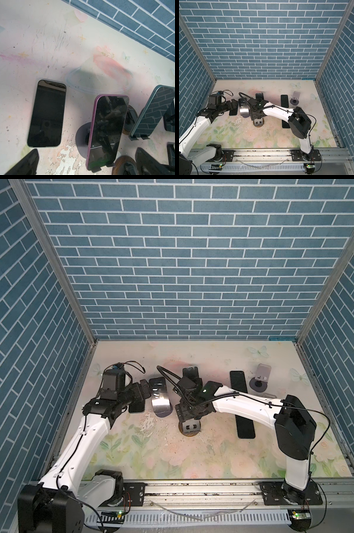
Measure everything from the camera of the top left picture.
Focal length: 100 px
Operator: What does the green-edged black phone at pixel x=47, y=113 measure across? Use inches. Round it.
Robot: Best guess: 3 inches.
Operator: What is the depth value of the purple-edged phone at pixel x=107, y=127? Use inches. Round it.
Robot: Somewhere near 7 inches.
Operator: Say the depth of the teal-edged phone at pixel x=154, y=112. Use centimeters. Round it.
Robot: About 25 centimeters.
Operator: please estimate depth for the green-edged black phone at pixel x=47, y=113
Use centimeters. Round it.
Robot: I'd estimate 24 centimeters.
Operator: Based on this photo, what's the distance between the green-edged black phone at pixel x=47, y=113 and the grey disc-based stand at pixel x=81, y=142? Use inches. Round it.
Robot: The distance is about 4 inches.
